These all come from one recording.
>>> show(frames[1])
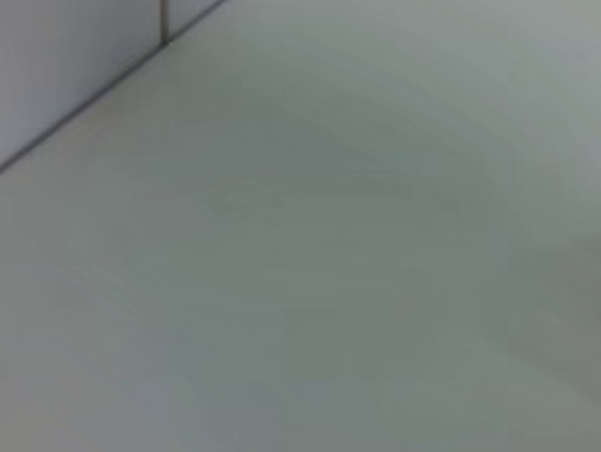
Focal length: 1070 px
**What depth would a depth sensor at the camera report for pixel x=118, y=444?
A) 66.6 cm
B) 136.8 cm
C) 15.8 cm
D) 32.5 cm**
D) 32.5 cm

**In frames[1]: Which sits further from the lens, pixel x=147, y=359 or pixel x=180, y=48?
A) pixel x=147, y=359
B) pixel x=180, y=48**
B) pixel x=180, y=48

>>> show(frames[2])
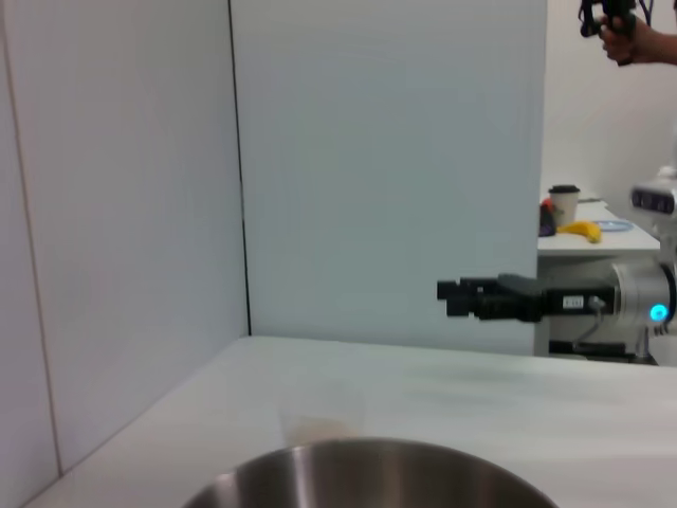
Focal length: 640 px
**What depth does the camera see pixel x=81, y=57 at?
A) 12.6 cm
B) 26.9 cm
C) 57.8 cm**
C) 57.8 cm

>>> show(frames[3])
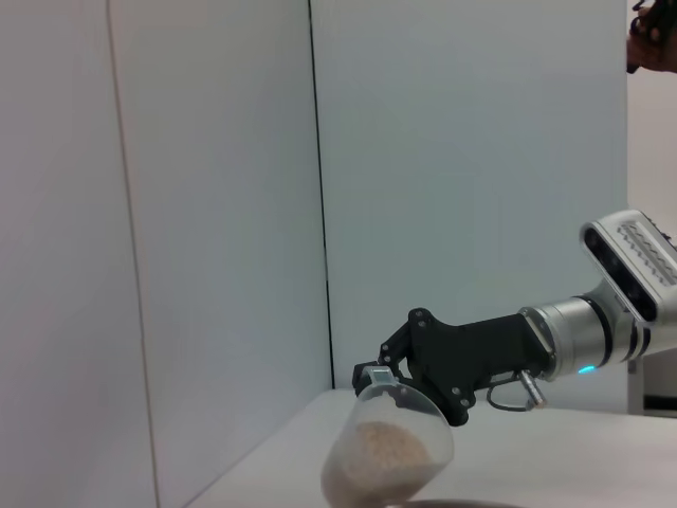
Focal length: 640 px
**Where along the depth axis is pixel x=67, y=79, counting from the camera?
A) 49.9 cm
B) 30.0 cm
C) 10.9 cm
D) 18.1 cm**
A) 49.9 cm

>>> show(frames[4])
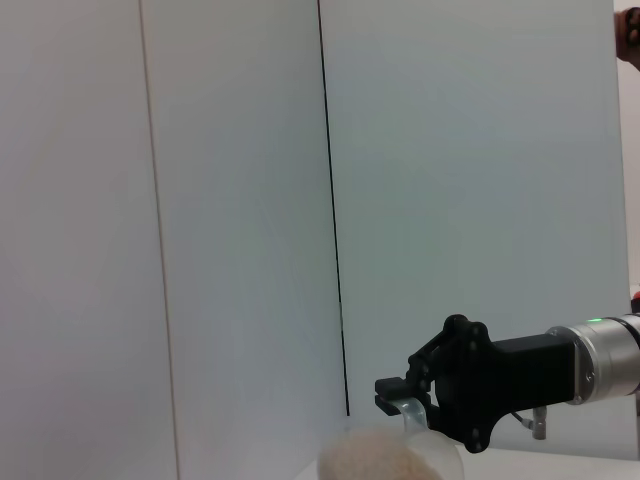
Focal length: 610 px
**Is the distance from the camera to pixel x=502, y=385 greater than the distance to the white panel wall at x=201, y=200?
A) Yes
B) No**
B) No

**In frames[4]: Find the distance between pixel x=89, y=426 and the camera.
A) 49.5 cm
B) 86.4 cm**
A) 49.5 cm

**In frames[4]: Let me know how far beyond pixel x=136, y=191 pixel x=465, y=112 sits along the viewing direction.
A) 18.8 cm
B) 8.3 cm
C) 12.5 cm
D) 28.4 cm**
D) 28.4 cm

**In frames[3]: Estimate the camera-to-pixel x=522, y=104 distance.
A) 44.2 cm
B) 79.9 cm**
B) 79.9 cm

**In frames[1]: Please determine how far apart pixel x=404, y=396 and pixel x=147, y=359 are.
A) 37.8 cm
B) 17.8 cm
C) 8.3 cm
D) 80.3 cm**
C) 8.3 cm

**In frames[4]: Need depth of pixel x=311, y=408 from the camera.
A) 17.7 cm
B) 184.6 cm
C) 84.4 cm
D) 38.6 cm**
C) 84.4 cm

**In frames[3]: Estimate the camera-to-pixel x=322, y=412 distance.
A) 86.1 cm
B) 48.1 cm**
A) 86.1 cm

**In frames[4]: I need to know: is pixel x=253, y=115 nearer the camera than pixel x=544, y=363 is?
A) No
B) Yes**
A) No

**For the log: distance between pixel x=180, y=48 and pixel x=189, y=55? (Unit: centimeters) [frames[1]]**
0.5 cm.

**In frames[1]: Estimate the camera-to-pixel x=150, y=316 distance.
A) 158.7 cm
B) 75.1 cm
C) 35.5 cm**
C) 35.5 cm

